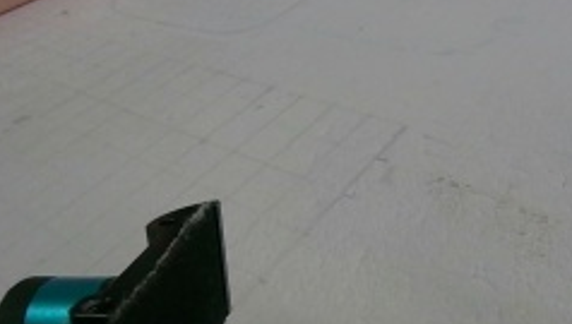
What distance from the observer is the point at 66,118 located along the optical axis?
286 millimetres

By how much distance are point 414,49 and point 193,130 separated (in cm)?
12.1

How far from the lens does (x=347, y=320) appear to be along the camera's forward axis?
15.4 cm

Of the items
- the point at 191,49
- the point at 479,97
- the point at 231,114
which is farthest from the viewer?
the point at 191,49

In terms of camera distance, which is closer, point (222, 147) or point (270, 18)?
point (222, 147)

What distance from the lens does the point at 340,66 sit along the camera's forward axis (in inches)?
10.91

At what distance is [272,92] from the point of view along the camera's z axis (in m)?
0.268

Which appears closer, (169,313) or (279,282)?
(169,313)

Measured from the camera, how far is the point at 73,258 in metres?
0.202

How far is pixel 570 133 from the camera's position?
7.86 inches

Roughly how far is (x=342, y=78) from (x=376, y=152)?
0.065 m

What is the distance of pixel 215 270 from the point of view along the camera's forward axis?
0.098 metres

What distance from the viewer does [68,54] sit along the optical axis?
1.151 ft

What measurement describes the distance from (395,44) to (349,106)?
6.3 cm

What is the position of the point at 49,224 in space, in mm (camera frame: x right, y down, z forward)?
(-92, 25, 221)

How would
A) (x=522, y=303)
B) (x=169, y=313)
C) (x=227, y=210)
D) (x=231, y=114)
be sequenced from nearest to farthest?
(x=169, y=313) → (x=522, y=303) → (x=227, y=210) → (x=231, y=114)

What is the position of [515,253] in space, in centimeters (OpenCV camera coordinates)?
(7.5, 2.9, 16.0)

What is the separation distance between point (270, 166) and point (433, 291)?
9.2 centimetres

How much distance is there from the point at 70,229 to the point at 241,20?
182 mm

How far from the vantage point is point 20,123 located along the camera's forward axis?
0.291 metres

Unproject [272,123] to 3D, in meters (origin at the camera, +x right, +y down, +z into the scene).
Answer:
(-0.005, -0.017, 0.246)

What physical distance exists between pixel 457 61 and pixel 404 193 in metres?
0.100

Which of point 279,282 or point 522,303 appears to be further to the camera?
point 279,282
